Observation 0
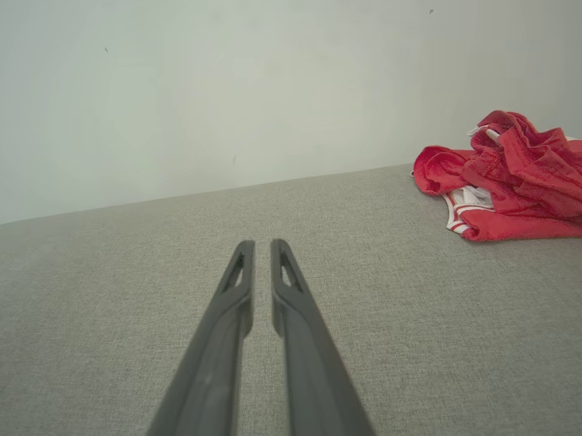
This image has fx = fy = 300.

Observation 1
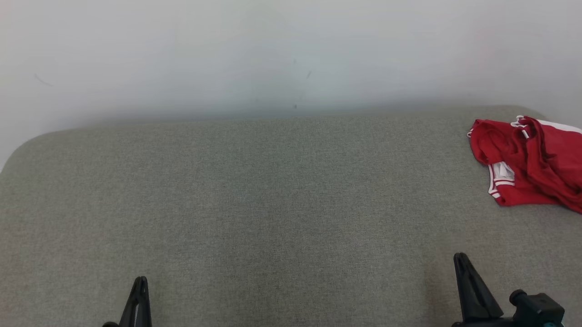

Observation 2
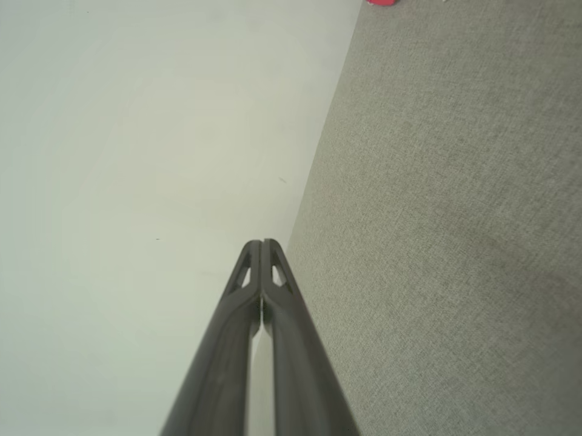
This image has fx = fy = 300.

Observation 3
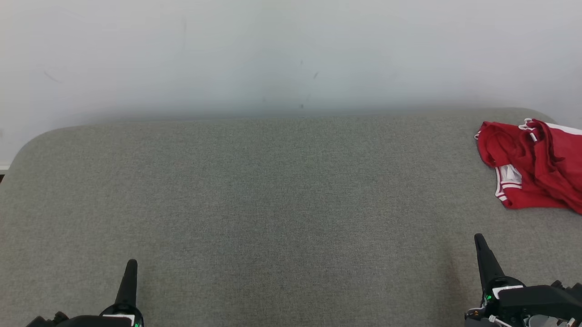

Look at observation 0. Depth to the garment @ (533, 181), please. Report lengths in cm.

roughly 26.7 cm

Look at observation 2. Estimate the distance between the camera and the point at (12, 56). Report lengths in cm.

roughly 39.9 cm

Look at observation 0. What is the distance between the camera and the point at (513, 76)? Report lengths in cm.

roughly 56.8 cm

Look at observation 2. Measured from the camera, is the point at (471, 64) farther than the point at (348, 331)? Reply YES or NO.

NO

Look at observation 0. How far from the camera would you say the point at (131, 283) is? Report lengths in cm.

roughly 28.2 cm

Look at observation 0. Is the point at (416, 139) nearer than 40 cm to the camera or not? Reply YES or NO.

NO

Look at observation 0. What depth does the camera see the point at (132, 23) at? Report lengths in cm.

roughly 53.2 cm

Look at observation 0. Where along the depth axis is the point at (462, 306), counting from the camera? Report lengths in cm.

roughly 22.1 cm

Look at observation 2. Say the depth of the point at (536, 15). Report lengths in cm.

roughly 15.6 cm

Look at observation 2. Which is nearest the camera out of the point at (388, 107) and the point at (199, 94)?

the point at (388, 107)

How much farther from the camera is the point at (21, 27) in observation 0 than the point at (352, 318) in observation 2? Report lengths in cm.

27.7 cm

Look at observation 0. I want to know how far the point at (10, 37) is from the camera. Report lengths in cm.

roughly 53.7 cm

